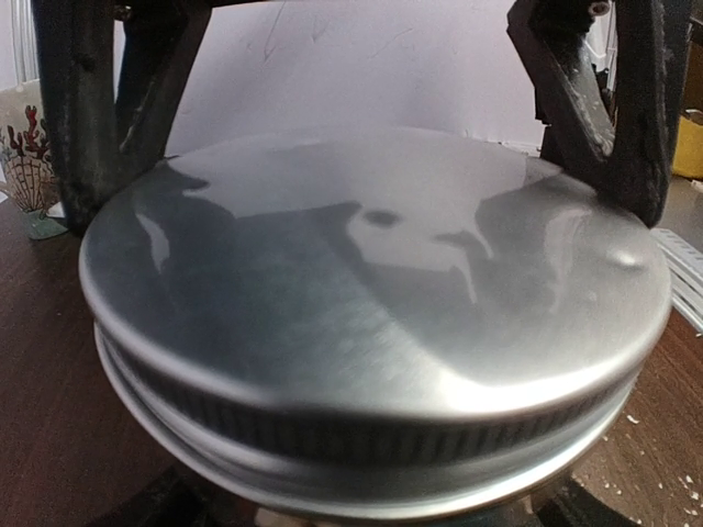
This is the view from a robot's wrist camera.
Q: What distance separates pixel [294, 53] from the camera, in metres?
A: 0.471 metres.
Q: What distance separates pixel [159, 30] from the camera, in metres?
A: 0.069 metres.
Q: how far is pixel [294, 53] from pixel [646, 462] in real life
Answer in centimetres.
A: 58.4 centimetres.
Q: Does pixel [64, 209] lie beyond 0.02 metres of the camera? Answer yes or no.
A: Yes.
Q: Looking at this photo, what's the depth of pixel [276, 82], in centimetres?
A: 49.1 centimetres.
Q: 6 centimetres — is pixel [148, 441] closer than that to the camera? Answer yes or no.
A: No.
